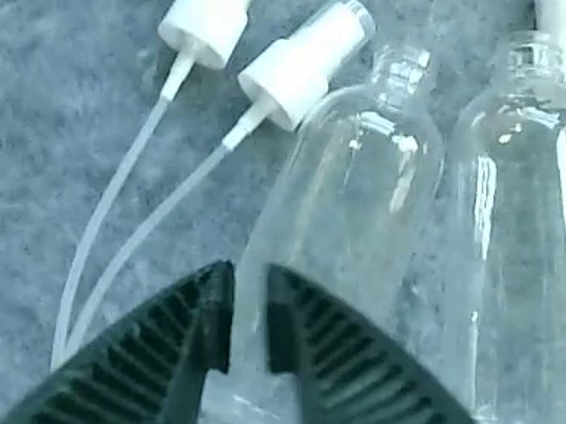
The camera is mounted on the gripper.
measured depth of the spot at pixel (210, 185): 7.9 inches
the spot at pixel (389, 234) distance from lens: 8.0 inches
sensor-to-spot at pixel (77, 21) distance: 8.1 inches
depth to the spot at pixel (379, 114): 8.2 inches
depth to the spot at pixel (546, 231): 8.0 inches
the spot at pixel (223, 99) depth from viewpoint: 8.1 inches
